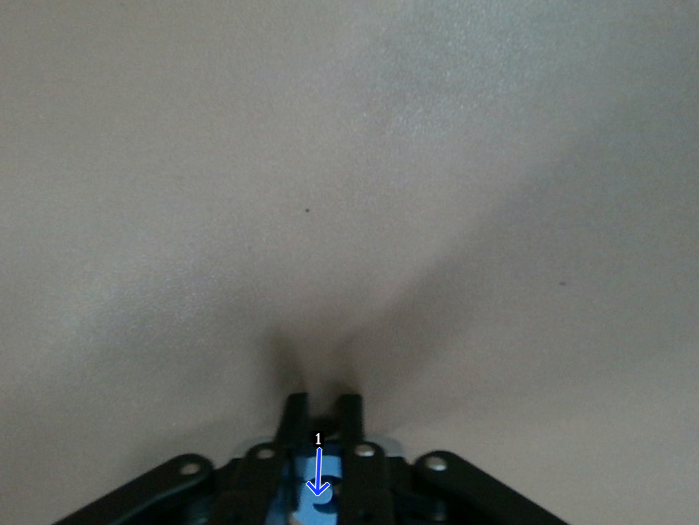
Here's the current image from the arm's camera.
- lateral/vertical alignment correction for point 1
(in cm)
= left: 0.2 / down: 1.7
